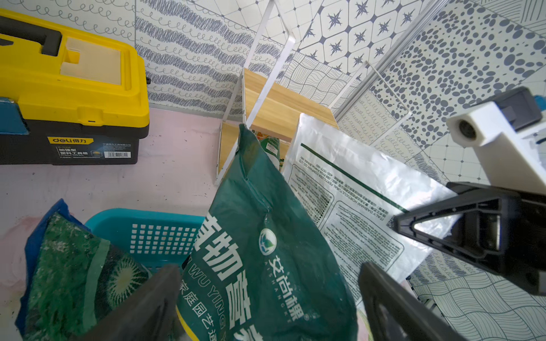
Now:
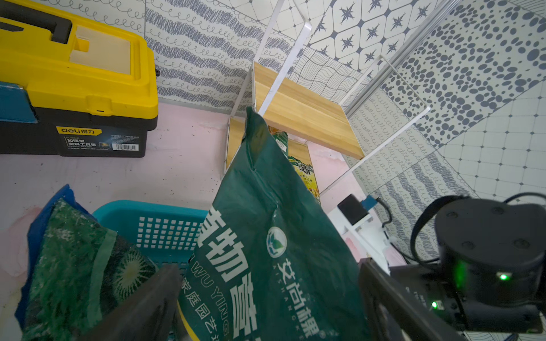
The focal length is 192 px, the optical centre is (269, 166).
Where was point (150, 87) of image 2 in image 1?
[141, 97]
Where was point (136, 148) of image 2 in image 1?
[128, 155]
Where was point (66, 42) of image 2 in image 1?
[56, 54]
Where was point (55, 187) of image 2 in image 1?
[47, 197]
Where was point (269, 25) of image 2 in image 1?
[258, 32]
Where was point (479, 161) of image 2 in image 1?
[462, 161]
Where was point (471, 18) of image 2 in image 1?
[453, 24]
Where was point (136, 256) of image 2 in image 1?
[129, 263]
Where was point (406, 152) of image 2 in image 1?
[395, 152]
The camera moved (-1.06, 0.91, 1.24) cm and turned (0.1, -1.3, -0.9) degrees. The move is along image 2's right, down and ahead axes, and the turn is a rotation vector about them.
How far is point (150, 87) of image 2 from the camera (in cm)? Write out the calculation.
Same point in image 1: (141, 97)
Lens distortion: small
Without the rotation = (141, 97) rotated by (-0.1, 1.3, 0.9) degrees = (148, 96)
Parallax in y = 96 - 87 = 9 px, too small to triangulate
Depth by eye ≈ 32.9 cm
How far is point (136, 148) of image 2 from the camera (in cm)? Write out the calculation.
Same point in image 1: (128, 155)
Lens distortion: small
Without the rotation = (128, 155) rotated by (-0.1, 1.3, 0.9) degrees = (135, 153)
Parallax in y = 153 - 148 = 5 px, too small to triangulate
Depth by eye ≈ 38.7 cm
